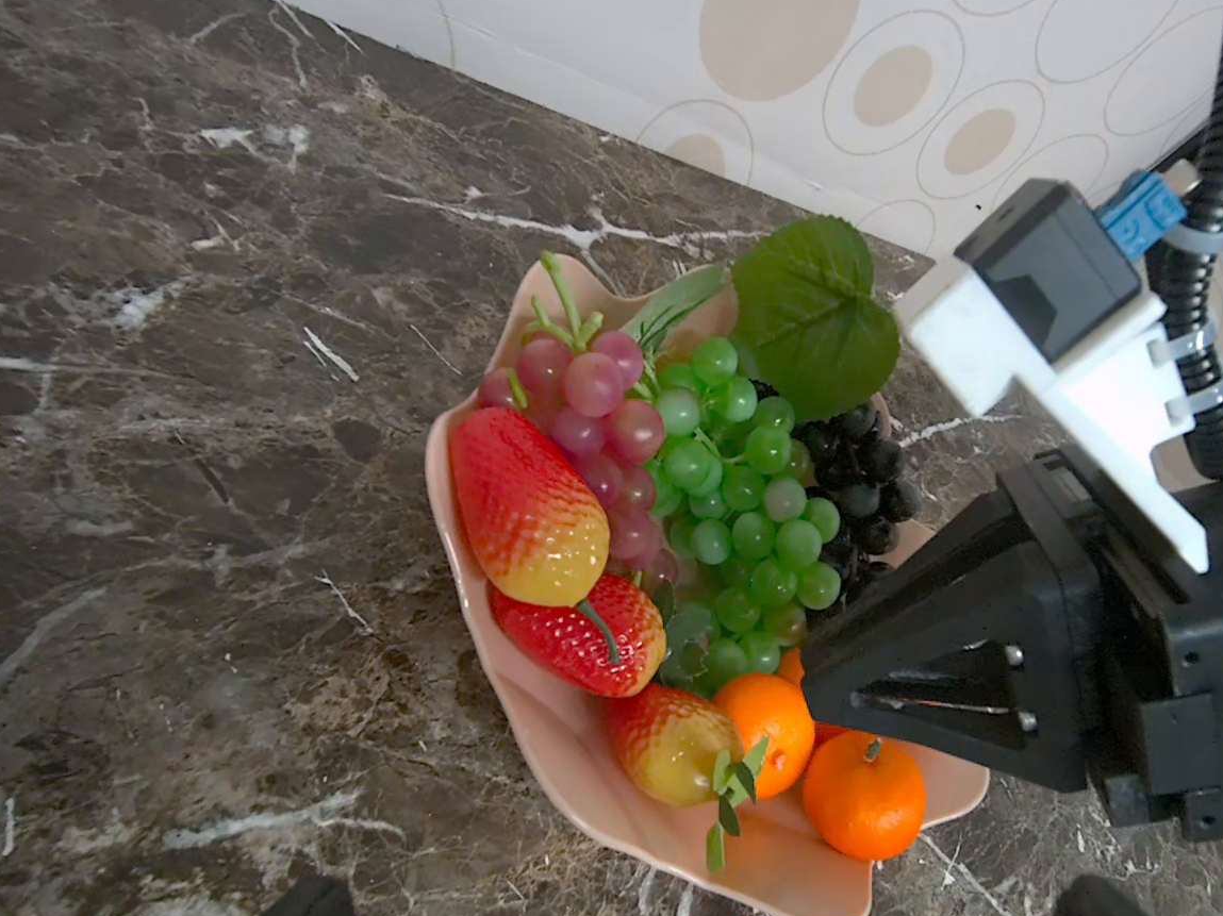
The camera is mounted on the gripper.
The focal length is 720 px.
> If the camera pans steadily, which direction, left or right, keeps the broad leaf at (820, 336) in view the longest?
right
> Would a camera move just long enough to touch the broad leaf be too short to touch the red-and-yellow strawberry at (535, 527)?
no
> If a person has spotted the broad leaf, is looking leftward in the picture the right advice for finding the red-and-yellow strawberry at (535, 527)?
yes
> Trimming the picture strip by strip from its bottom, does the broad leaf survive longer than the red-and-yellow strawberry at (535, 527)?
yes
